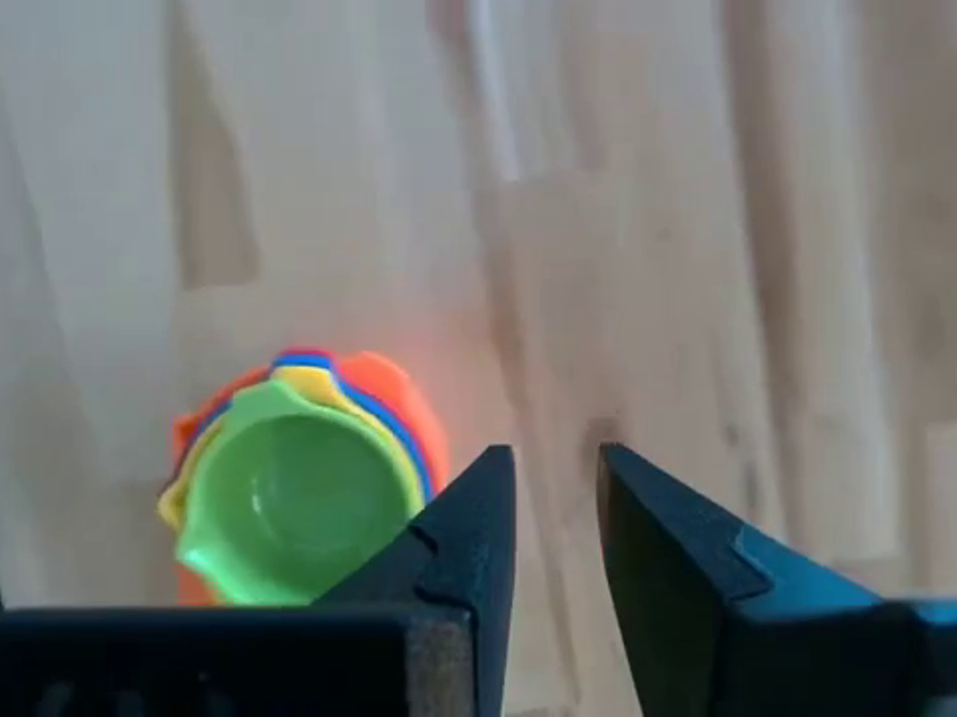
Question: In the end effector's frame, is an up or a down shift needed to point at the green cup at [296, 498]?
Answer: Down.

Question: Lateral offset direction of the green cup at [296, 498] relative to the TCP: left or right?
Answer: Left.

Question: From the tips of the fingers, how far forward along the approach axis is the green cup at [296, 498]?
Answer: ~7.3 cm.

